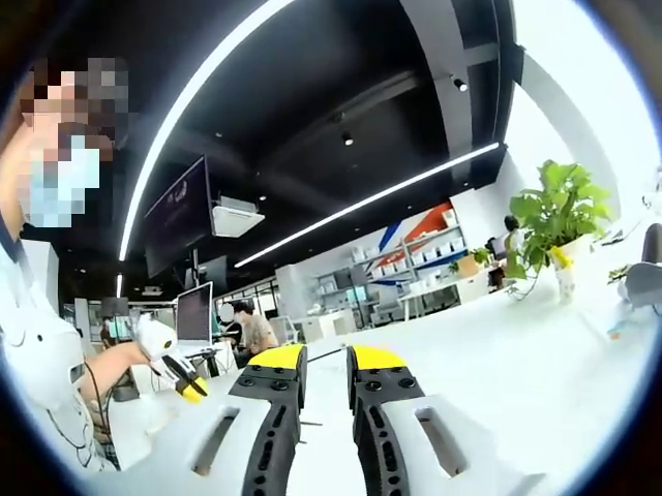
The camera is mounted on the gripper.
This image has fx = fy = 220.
point [449, 122] z distance from camera (meters): 2.32
point [454, 317] z distance from camera (meters): 0.71
more distant of point [493, 203] / point [432, 206]: point [432, 206]
point [317, 150] range from camera (meters): 2.78
estimated depth of point [289, 92] (meters): 1.85
point [183, 155] depth (meters): 2.12
